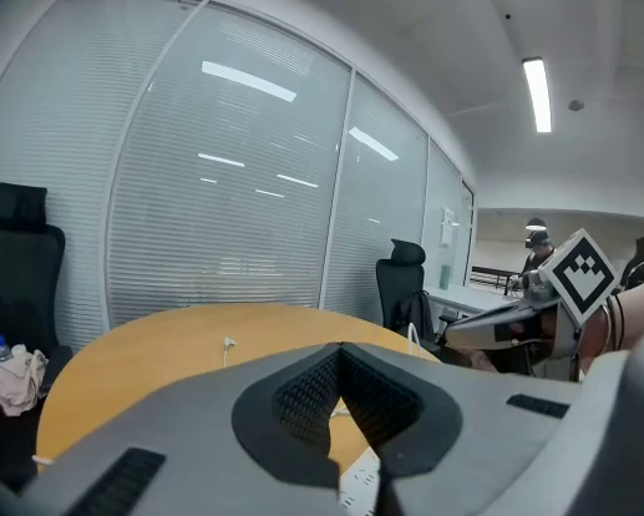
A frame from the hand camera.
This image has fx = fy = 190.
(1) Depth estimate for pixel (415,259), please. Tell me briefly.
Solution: Around 1.199 meters.
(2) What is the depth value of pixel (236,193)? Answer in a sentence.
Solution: It's about 0.778 meters away.
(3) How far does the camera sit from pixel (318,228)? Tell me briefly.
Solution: 1.025 meters, roughly.
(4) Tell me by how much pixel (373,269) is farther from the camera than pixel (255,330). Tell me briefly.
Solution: by 0.722 meters
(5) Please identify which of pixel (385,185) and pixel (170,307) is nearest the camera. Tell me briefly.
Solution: Closer: pixel (170,307)
